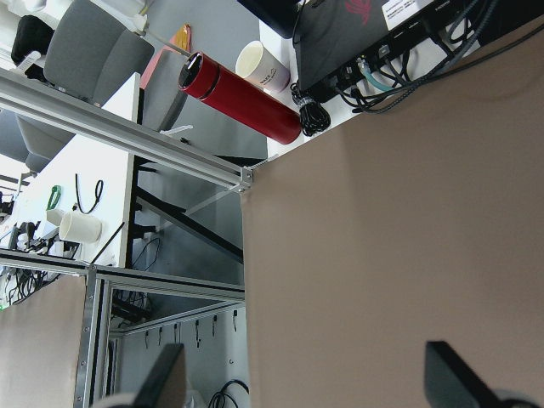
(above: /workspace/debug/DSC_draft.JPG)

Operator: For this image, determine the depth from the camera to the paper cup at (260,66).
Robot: 29.6 inches.
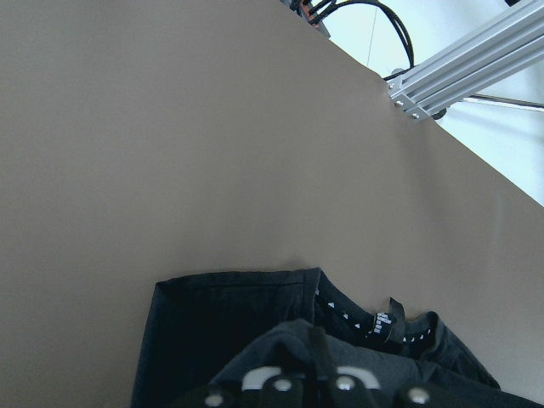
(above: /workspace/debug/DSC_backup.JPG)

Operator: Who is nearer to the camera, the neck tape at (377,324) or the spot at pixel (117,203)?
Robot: The spot at pixel (117,203).
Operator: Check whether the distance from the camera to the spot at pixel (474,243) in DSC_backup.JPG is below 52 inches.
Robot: Yes.
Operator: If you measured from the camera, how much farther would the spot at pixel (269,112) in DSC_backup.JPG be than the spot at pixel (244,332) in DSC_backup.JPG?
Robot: 3.4 inches.
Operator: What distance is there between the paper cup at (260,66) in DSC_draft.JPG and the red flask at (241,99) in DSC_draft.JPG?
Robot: 4.9 inches.
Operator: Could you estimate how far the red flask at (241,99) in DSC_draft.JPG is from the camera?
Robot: 26.3 inches.
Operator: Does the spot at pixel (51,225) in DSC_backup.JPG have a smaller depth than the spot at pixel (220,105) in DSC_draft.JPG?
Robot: Yes.
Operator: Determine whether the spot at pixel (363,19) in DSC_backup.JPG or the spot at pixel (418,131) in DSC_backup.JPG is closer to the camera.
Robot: The spot at pixel (418,131) in DSC_backup.JPG.
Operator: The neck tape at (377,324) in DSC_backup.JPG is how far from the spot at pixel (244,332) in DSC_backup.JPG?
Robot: 6.0 inches.
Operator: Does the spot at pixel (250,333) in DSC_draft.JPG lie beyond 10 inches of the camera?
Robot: Yes.
